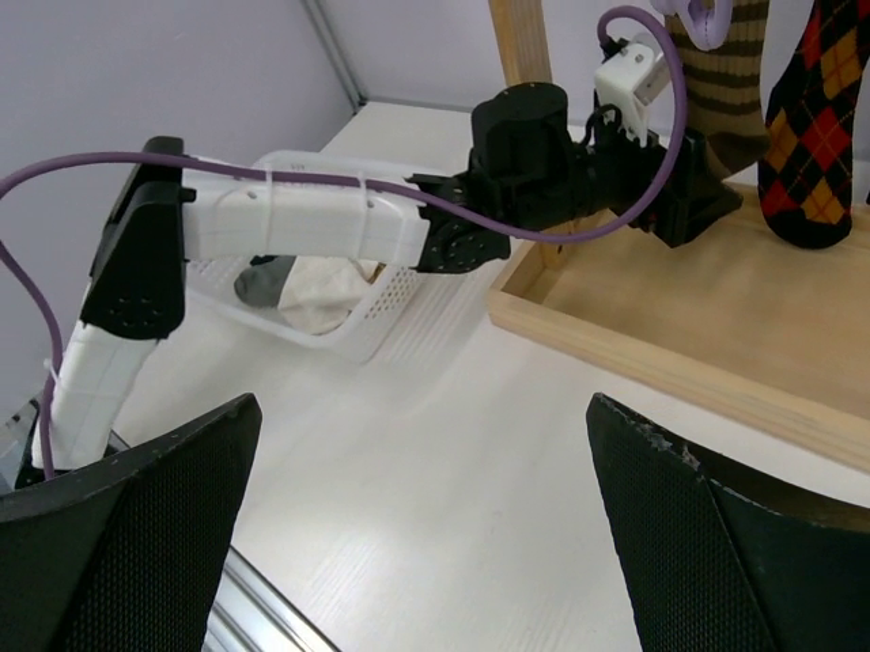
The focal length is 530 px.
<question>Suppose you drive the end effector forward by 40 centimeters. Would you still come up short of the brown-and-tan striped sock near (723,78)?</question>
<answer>no</answer>
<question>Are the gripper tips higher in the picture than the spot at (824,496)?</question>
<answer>yes</answer>
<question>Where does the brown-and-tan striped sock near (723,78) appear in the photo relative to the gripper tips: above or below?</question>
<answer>above</answer>
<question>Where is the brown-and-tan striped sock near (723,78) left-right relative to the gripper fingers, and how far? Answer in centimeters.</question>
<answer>right by 20.7 centimeters</answer>
